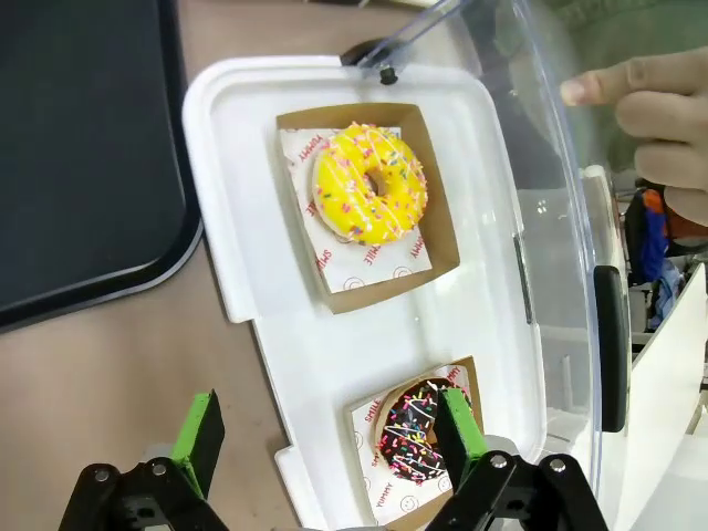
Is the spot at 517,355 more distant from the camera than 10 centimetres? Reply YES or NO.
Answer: YES.
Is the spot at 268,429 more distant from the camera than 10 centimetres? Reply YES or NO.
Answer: YES.
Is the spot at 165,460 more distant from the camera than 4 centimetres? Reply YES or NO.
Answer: YES.
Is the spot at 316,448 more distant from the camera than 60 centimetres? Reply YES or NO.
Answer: NO.
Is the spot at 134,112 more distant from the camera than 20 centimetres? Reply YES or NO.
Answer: YES.
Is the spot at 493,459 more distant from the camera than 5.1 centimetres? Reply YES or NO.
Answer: YES.
